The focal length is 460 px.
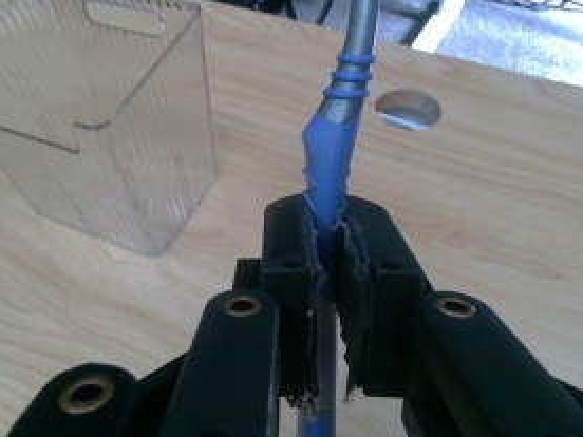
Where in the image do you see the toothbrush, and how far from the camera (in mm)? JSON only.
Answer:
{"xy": [339, 121], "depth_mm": 91}

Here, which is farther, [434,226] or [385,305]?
[434,226]

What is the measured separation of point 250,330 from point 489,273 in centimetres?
22.8

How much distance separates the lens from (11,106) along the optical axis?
0.257 meters

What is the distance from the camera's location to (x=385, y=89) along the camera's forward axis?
14.52 inches

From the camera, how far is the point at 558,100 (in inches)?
14.03

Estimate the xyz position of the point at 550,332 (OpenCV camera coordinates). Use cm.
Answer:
(13.3, 5.9, 24.0)

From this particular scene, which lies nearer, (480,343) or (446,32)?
(480,343)

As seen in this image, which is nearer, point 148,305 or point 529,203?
point 148,305

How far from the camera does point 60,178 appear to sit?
23.5 centimetres

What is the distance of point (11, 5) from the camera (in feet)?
0.792

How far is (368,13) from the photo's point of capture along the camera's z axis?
0.282 ft

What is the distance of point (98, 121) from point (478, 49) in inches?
55.91

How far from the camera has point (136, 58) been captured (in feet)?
0.889

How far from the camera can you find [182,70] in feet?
0.738

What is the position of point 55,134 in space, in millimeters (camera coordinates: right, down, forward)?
(-154, -55, 293)

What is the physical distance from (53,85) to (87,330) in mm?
154

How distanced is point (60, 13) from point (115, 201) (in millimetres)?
125

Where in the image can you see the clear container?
[87, 110]
